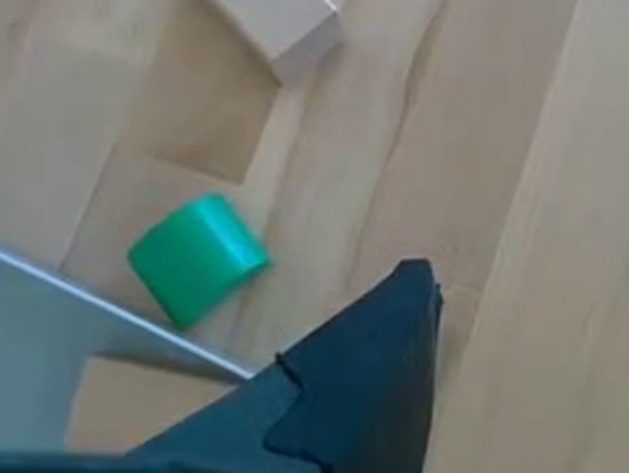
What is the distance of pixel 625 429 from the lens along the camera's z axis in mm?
275

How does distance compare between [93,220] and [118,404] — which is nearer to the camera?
[118,404]

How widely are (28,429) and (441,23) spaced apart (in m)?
0.20

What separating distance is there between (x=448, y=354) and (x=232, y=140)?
0.11 metres

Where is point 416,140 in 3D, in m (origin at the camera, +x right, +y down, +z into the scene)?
(0.038, -0.035, 0.298)

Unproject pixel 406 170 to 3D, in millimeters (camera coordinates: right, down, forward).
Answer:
(34, -24, 297)

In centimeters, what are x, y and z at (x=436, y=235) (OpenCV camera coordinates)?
(4.4, 0.0, 29.2)

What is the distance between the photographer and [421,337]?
0.287ft

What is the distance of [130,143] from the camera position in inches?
12.21

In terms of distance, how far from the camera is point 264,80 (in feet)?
1.01

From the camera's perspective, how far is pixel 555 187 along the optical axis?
28.9 cm

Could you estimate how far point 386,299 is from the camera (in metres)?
0.09

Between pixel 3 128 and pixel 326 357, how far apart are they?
0.876 ft

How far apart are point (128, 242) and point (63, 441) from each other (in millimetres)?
68

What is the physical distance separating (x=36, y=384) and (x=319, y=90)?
0.453 ft

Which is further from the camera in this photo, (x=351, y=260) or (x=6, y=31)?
(x=6, y=31)

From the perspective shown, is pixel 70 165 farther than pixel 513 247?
Yes

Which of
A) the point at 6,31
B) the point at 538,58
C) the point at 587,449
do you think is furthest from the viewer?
the point at 6,31

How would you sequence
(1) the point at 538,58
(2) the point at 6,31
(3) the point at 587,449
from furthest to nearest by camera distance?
(2) the point at 6,31, (1) the point at 538,58, (3) the point at 587,449

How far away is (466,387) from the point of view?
0.930 ft

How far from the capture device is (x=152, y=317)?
30.1 cm

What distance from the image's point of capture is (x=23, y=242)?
309 mm

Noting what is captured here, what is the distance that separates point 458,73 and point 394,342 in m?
0.23
